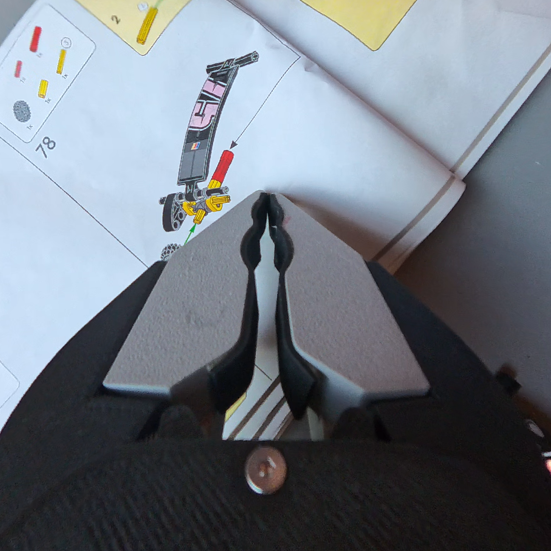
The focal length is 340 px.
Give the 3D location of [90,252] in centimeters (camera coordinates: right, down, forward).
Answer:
(-7.9, -1.1, 14.4)

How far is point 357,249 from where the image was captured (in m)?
0.142

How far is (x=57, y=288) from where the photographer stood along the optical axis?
14.6 cm

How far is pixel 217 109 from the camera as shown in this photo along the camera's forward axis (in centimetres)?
13.4

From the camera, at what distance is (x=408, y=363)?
7.3 centimetres

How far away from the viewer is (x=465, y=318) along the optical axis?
0.498 feet

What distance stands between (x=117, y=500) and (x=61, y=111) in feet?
0.501

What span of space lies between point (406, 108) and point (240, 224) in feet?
0.319

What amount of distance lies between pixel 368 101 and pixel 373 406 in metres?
0.130

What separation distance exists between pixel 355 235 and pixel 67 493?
0.118 m

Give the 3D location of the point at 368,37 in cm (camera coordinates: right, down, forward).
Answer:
(4.2, -10.9, 14.2)

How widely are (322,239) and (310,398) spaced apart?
1.85 inches

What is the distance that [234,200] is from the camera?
0.139 meters

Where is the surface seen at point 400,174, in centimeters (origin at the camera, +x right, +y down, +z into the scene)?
(4.8, -4.0, 12.8)

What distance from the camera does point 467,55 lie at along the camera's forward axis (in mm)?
142

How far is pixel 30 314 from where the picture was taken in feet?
0.486

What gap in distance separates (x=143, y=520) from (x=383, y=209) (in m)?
0.113

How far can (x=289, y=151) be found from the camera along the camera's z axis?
132 mm
